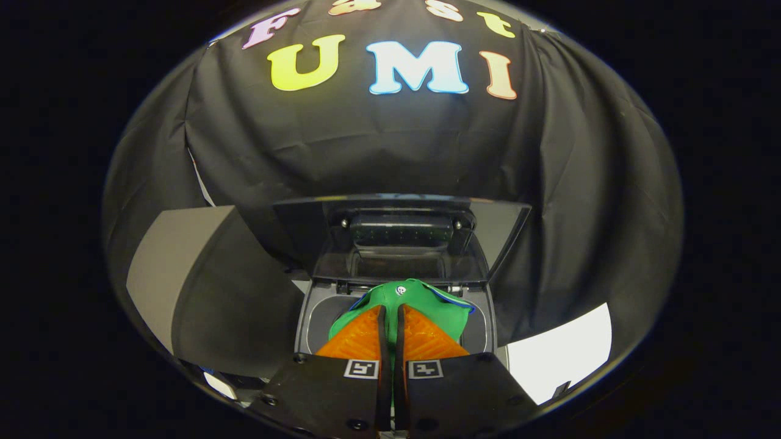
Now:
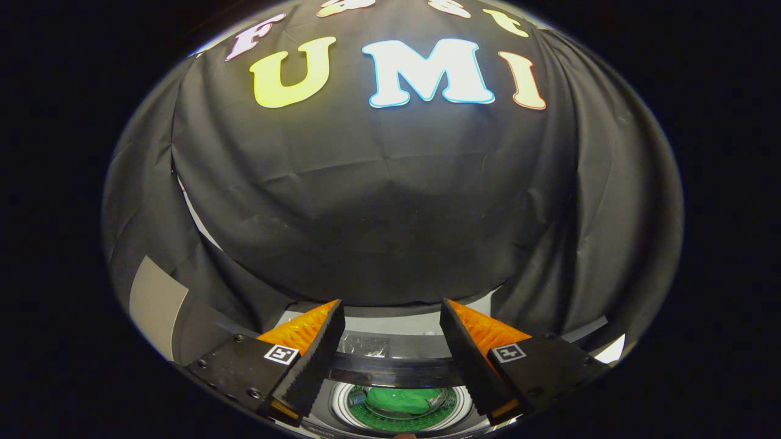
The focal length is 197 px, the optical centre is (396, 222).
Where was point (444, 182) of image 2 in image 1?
[425, 152]
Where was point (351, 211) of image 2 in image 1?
[349, 174]
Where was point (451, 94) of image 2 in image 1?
[433, 85]
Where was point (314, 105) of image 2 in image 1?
[324, 89]
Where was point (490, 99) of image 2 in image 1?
[465, 90]
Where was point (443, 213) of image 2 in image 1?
[425, 177]
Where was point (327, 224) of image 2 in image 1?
[328, 186]
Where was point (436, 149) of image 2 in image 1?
[420, 126]
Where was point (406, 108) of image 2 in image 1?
[398, 95]
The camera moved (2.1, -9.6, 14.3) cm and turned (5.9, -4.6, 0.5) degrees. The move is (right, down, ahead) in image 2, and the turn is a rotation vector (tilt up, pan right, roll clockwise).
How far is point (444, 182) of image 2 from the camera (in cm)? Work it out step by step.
In image 1: (425, 152)
Lens distortion: too large to triangulate
Depth by eye ~ 59.1 cm
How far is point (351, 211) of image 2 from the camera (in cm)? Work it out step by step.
In image 1: (349, 174)
Lens distortion: too large to triangulate
Depth by eye ~ 64.3 cm
